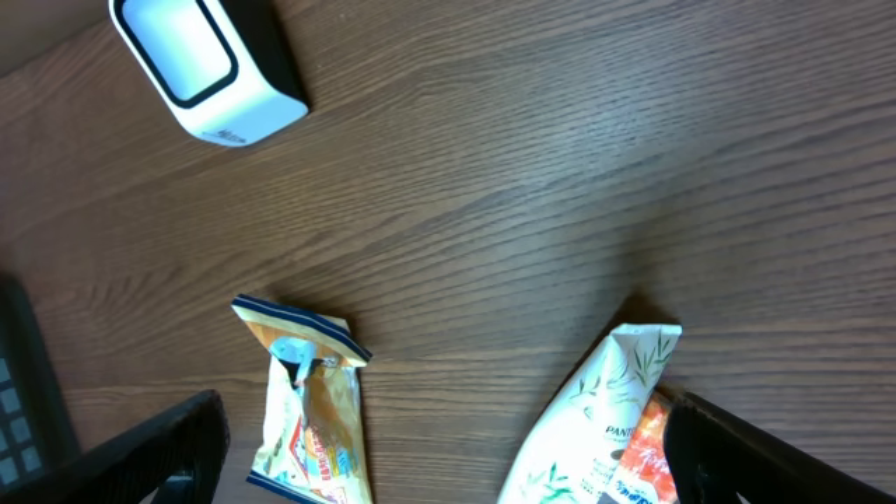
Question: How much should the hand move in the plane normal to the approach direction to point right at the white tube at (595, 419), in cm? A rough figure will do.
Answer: right 9 cm, down 14 cm

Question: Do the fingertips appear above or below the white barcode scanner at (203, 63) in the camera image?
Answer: below

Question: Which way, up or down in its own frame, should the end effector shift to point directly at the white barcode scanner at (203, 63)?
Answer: up

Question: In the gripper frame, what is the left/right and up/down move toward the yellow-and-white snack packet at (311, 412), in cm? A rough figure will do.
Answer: left 11 cm, down 19 cm

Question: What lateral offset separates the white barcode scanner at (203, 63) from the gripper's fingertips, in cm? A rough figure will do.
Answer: left 17 cm

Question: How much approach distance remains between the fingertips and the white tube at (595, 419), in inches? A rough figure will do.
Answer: 6 in

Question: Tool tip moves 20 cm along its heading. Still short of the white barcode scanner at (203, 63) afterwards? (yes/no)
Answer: yes

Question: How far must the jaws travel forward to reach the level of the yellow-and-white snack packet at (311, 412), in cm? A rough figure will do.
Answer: 20 cm

